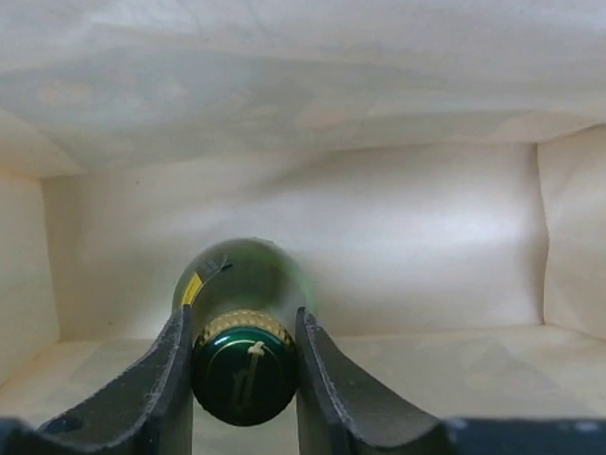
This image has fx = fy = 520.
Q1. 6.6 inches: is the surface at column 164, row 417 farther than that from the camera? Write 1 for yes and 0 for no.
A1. 0

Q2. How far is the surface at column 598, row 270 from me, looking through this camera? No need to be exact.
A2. 10 inches

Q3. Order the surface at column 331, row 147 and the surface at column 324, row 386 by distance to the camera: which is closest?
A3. the surface at column 324, row 386

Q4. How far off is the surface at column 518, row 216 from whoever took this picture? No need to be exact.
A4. 13 inches

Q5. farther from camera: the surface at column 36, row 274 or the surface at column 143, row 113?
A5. the surface at column 36, row 274

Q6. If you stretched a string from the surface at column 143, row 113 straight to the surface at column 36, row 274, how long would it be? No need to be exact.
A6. 5 inches

